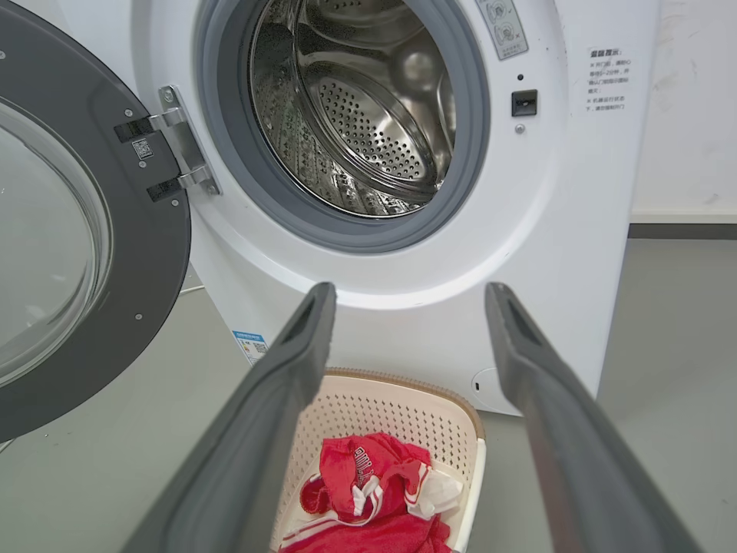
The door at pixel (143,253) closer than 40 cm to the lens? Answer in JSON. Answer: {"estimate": false}
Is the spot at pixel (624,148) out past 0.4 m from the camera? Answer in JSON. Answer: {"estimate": false}
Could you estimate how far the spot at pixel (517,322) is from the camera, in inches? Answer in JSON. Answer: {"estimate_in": 3.6}
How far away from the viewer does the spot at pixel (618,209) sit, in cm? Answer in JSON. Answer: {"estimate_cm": 33.5}
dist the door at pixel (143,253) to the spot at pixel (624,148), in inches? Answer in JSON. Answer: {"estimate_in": 21.0}
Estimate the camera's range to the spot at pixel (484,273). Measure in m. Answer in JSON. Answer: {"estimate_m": 0.438}
